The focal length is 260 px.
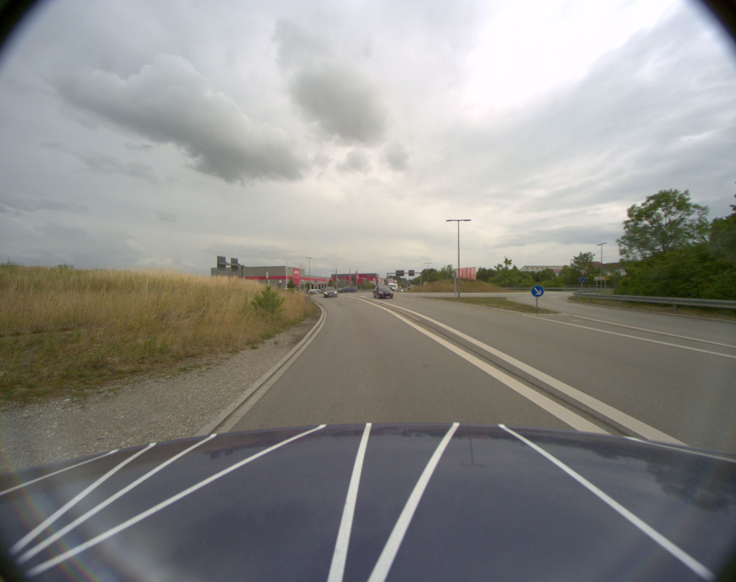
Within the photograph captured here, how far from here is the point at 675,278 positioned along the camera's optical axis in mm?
14897

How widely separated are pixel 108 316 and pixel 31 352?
2.41 metres

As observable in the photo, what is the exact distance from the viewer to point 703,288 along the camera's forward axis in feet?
41.6

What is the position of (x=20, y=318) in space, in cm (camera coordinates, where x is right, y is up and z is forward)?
(-772, -54, 572)

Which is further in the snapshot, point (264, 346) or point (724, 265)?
point (724, 265)

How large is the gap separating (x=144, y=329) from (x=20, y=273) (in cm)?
1587

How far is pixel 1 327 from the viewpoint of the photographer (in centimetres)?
538

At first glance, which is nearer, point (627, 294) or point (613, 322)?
point (613, 322)

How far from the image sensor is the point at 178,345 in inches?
230

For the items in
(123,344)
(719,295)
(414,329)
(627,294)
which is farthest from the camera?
(627,294)

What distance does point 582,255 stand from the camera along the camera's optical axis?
202 ft

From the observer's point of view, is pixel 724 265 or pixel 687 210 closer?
pixel 724 265

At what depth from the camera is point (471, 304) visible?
18317 millimetres

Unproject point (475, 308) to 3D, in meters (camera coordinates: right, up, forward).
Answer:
(6.72, -0.94, 16.38)

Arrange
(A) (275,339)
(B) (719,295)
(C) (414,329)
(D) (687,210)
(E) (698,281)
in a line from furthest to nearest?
1. (D) (687,210)
2. (E) (698,281)
3. (B) (719,295)
4. (C) (414,329)
5. (A) (275,339)

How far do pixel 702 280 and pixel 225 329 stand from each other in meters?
21.6

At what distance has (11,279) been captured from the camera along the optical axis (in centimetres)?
1167

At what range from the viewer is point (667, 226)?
1973 centimetres

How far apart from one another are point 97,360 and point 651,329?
14689mm

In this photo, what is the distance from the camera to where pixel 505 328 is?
9.37 m

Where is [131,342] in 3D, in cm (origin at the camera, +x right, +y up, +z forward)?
(-530, -108, 574)

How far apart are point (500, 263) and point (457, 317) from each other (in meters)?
67.5

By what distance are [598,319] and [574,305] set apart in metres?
9.50
